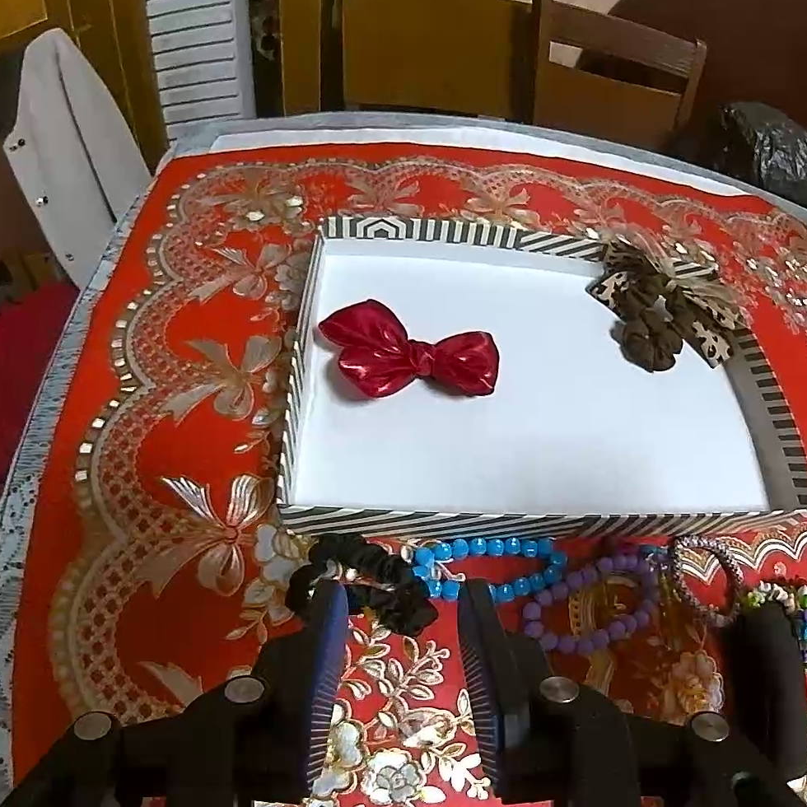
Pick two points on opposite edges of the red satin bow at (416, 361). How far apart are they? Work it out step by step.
Real size ≈ 10.7 cm
Edge pixels: (323, 334), (494, 384)
Size in the image = √((494 - 323)² + (384 - 334)²) = 178 px
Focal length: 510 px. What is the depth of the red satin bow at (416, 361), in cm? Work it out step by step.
Distance from the camera = focal length · real size / size in the image = 510 · 10.7 / 178 = 30.7 cm
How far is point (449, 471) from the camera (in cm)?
27.9
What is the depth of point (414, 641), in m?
0.234
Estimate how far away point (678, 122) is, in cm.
78.4
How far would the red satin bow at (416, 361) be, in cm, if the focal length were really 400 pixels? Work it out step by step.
Distance from the camera = focal length · real size / size in the image = 400 · 10.7 / 178 = 24.0 cm
